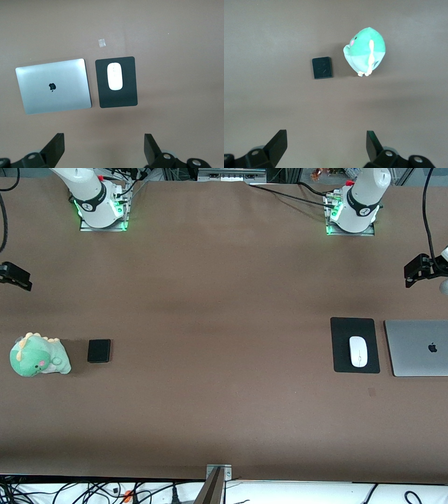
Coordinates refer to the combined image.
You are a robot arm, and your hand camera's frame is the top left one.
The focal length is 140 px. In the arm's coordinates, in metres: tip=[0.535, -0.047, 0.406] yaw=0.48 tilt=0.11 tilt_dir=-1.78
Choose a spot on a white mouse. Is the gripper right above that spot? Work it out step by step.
White mouse: at (115, 76)
Spot straight below the gripper: (117, 83)
Offset right in the picture ≈ -0.011 m
Offset up in the picture ≈ 0.028 m
Picture right, in the arm's axes = (cos(yaw), sin(yaw)) = (cos(0.48), sin(0.48)) = (0.887, 0.462)
Picture up, in the arm's axes = (-sin(yaw), cos(yaw)) = (-0.462, 0.887)
Move = offset right × picture right + offset up × picture up = -0.011 × (0.887, 0.462) + 0.028 × (-0.462, 0.887) = (-0.023, 0.020) m
Target = tip + move = (0.535, -0.047) + (-0.023, 0.020) = (0.512, -0.027) m
Distance to move = √((-0.023)² + 0.020²) = 0.030 m
Lined up (within 0.02 m)? 0.030 ≥ 0.02, so no
